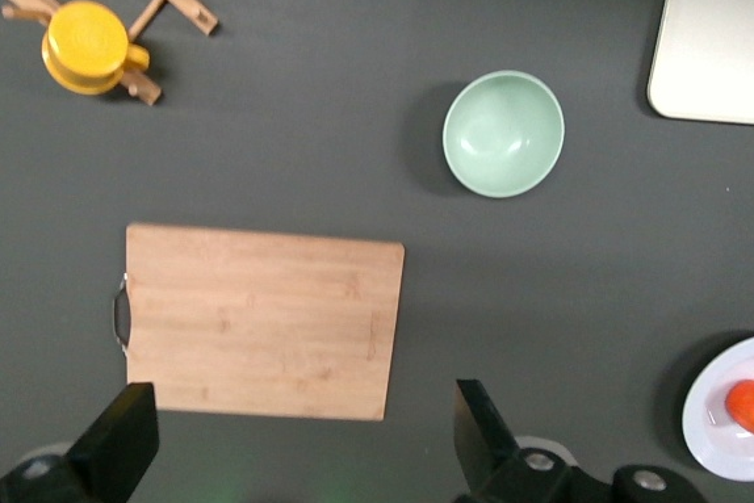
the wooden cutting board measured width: 0.325 metres
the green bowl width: 0.134 metres
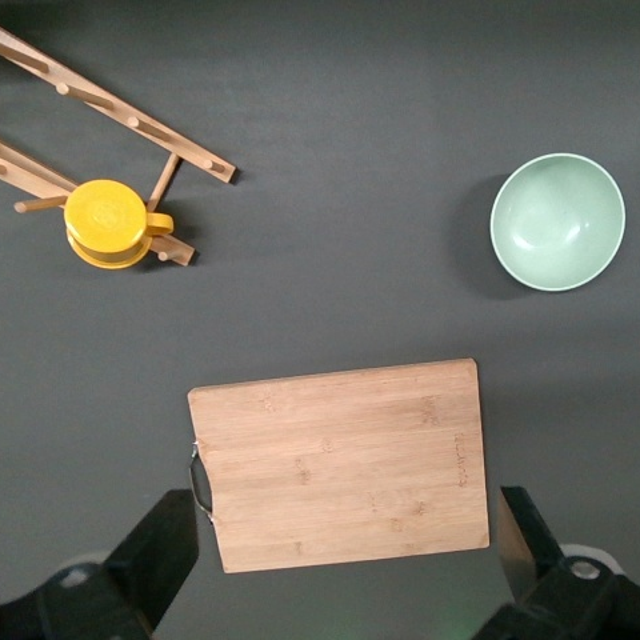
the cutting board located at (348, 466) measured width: 0.322 metres
